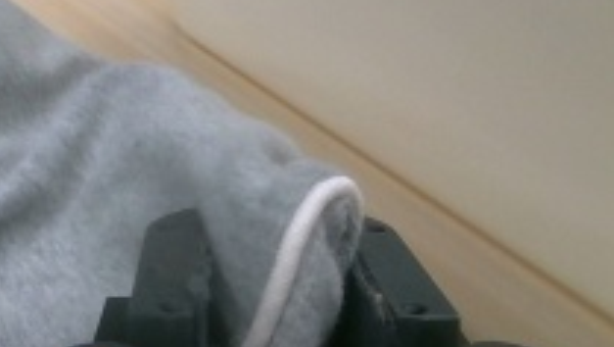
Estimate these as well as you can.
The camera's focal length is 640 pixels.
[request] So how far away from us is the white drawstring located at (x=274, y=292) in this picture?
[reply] 0.081 metres
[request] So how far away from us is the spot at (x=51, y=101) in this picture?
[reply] 0.171 metres
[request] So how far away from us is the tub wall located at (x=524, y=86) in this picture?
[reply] 0.154 metres
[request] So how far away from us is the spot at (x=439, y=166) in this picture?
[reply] 0.193 metres
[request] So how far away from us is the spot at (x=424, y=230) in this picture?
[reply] 0.206 metres
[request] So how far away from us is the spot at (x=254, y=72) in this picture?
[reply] 0.235 metres
